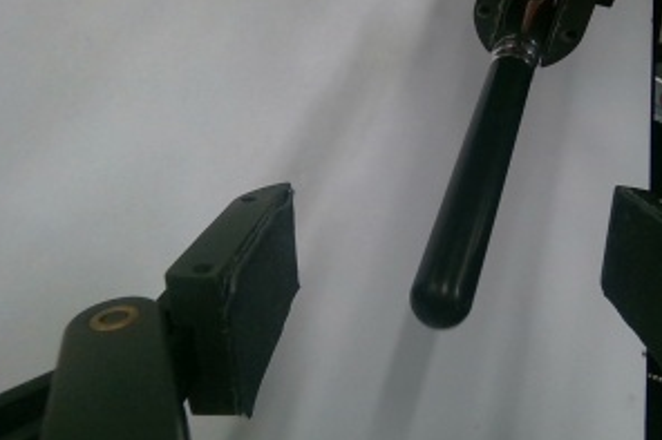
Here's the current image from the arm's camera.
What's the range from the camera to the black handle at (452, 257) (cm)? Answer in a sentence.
The distance between the lens and the black handle at (452, 257) is 9.0 centimetres.
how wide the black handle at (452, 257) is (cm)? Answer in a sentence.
The real width of the black handle at (452, 257) is roughly 1.0 centimetres.
